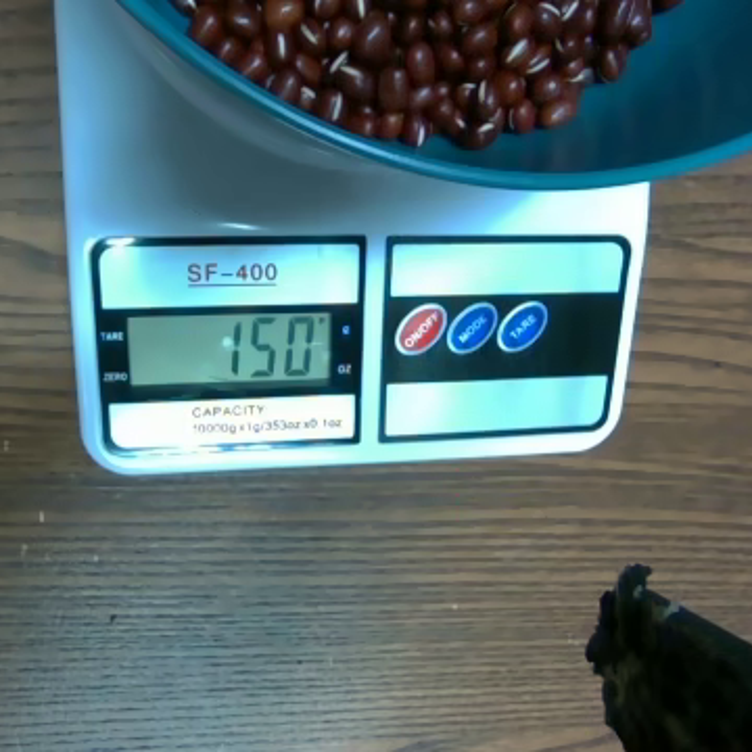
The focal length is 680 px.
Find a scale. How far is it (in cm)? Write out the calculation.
Position in the image: (374, 314)
Endpoints: (68, 238), (646, 213)
Apparent span = sqrt((646 - 68)**2 + (238 - 213)**2) = 579 px
Physical span ~ 15.1 cm
Distance = focal length * physical span / apparent span = 680 * 15.1 / 579 = 17.7 cm
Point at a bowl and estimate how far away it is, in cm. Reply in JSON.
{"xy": [750, 63], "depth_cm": 11.8}
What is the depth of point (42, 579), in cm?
19.5
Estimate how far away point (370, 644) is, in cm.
21.2
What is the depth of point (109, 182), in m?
0.162
